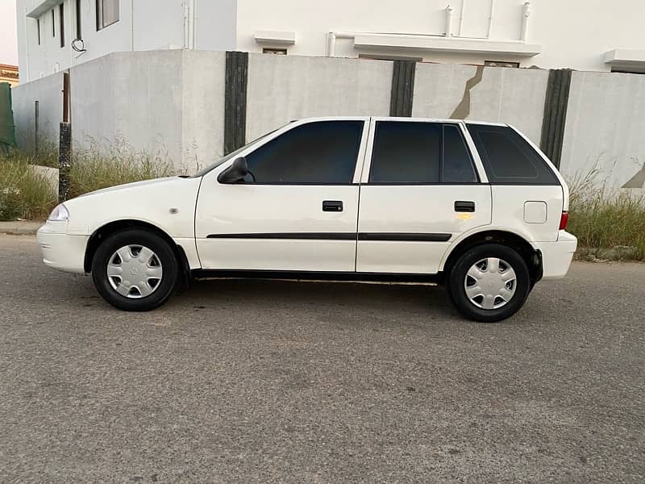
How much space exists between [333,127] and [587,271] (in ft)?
14.8

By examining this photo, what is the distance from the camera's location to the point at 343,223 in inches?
179

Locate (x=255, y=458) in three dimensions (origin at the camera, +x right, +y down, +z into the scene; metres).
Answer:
(-0.33, 1.05, 2.59)

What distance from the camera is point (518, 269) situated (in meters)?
4.64

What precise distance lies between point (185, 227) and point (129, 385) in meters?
1.60

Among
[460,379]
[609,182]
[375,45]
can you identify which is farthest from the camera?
[375,45]

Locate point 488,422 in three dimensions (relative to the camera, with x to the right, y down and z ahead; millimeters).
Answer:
(942, 1020, 3023)

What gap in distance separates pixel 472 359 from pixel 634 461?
1.34m

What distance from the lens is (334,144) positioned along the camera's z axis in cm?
472

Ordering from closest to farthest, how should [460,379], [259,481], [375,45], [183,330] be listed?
[259,481]
[460,379]
[183,330]
[375,45]

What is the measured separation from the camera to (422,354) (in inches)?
156

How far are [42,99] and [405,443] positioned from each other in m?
15.0

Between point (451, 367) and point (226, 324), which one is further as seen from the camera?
point (226, 324)

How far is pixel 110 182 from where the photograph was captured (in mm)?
9234

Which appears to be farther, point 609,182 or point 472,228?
point 609,182

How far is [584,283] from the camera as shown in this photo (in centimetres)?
651

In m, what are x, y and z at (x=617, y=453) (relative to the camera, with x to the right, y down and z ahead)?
(1.53, 1.09, 2.76)

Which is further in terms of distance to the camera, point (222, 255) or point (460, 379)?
point (222, 255)

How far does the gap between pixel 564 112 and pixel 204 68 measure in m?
6.69

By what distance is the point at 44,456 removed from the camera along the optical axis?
2539 mm

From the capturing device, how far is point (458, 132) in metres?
4.77

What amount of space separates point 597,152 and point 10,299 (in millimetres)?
9630

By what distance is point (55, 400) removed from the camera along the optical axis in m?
3.06
